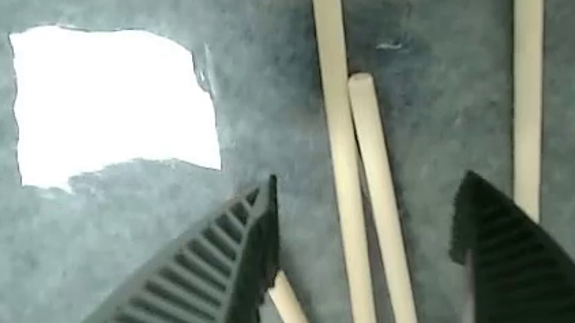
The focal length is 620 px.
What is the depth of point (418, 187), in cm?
14.5
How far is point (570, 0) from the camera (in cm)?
12.2
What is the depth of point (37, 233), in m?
0.152
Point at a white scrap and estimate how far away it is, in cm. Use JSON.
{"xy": [111, 104], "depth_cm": 13.5}
